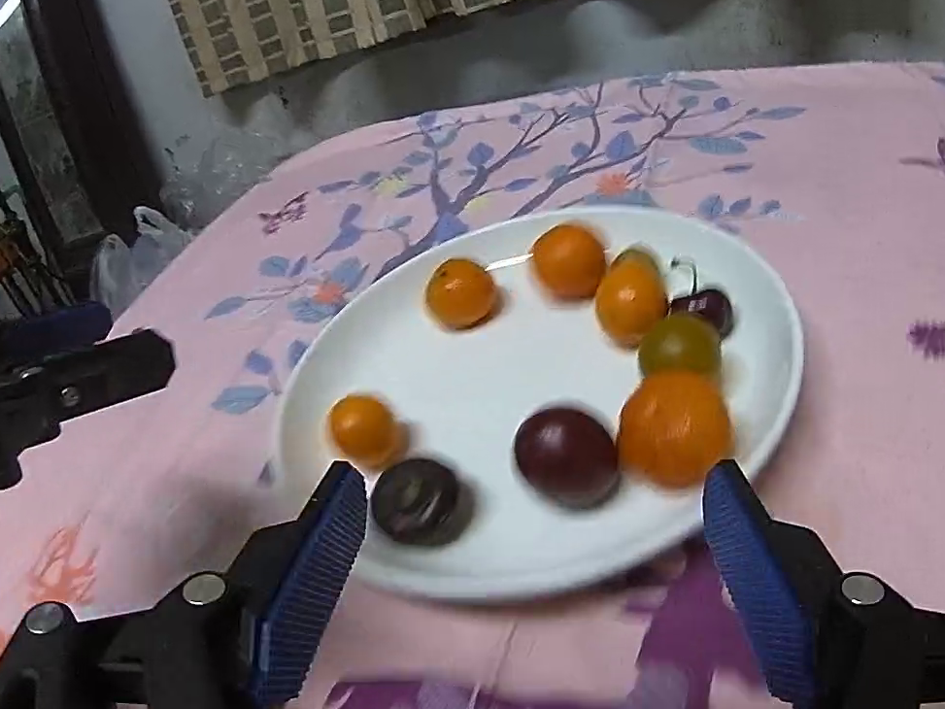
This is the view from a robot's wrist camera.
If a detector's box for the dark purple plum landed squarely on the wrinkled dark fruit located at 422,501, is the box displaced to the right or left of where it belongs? left
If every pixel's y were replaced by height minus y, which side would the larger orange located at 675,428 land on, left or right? right
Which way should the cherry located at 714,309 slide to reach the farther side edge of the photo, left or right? left
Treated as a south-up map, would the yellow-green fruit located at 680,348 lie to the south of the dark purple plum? yes
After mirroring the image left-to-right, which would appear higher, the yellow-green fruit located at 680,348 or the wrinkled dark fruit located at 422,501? the yellow-green fruit
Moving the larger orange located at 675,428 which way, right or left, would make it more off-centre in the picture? right
